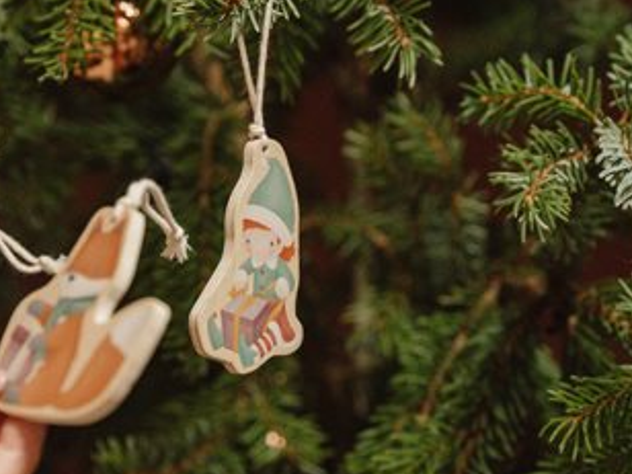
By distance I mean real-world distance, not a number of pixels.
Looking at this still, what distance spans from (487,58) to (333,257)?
0.26 meters

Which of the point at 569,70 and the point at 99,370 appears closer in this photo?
the point at 99,370

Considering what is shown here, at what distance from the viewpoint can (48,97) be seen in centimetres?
71

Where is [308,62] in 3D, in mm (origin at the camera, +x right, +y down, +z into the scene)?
(-4, -103, 792)

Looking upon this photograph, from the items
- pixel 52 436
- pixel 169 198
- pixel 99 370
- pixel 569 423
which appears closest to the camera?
pixel 99 370

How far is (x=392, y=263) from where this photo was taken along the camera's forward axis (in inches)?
29.3

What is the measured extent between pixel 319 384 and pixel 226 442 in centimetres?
11

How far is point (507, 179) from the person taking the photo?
1.78 feet

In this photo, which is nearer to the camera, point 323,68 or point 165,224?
point 165,224

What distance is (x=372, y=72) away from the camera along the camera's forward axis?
704mm

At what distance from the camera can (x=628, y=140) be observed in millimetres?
560

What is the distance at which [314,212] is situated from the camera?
0.74 metres

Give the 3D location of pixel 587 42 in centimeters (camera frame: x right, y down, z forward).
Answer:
(15, -11, 76)

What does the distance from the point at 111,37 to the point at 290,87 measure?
0.08 metres

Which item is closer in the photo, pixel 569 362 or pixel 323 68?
pixel 569 362

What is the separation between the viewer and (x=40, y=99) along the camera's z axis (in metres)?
0.69

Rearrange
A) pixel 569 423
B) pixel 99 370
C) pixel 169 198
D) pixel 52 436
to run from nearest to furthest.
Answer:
pixel 99 370
pixel 569 423
pixel 169 198
pixel 52 436

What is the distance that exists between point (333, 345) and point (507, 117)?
0.82 ft

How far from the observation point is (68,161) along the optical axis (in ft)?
2.39

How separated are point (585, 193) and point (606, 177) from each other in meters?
0.04

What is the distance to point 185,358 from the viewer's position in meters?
0.64

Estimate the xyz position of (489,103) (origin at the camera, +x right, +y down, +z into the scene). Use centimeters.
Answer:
(8, -6, 59)

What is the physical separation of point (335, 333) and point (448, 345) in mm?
163
